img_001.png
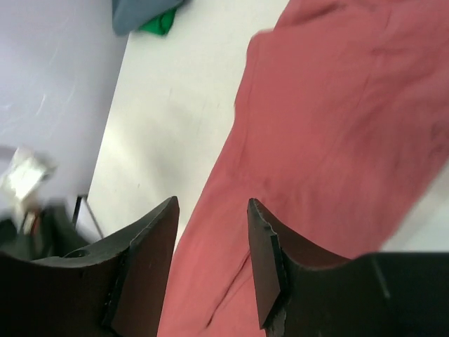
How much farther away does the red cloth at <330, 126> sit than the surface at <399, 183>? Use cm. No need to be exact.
4 centimetres
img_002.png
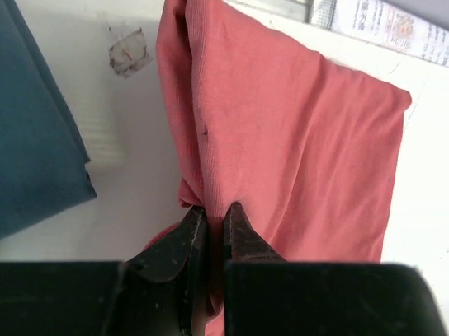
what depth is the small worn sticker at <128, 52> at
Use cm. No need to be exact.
21 centimetres
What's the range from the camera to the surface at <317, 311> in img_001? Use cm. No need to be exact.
5 centimetres
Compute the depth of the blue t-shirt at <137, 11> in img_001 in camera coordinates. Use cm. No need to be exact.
53 centimetres
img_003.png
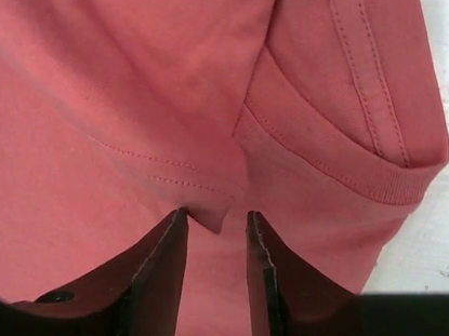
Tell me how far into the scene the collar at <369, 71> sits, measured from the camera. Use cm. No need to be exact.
16 centimetres
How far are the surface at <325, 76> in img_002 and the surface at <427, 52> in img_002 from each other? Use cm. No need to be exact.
20 centimetres
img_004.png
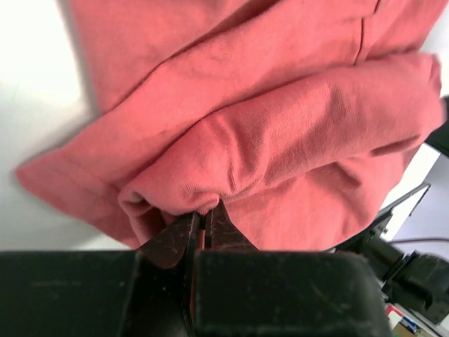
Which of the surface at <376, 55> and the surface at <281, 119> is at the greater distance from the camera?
the surface at <376, 55>
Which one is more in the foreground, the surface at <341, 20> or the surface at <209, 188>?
the surface at <209, 188>
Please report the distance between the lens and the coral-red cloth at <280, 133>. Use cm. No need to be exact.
13 centimetres
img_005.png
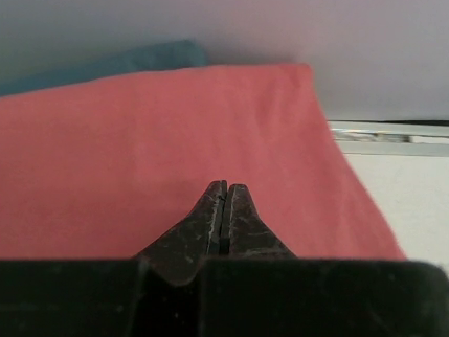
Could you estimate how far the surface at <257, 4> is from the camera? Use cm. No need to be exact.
23 centimetres
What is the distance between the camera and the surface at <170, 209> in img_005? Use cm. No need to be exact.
17 centimetres
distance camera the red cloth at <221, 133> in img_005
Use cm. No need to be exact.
20 centimetres
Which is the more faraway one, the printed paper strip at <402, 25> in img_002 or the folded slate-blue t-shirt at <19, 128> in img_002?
the printed paper strip
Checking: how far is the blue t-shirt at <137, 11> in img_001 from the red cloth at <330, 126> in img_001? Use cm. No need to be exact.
46 centimetres
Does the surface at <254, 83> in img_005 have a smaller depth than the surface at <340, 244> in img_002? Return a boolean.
true
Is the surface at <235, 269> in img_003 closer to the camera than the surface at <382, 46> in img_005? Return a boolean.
true
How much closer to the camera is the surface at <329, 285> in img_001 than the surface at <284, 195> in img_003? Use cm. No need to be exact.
14 centimetres
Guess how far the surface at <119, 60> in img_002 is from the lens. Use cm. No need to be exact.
20 centimetres
